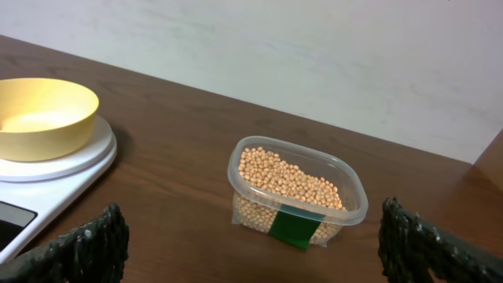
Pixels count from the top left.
If the gripper is at the image centre, which way, right or left, must it move in the image to reach the pale-yellow bowl at (41, 116)? -> left
Which way should the camera turn, right or left, for the pale-yellow bowl at (41, 116) to still be visible after whatever is at the centre of the current view has left the frame? -> left
From the camera's view, to sweep the green label at (295, 226) away from the gripper, do you sweep to the right? -> yes
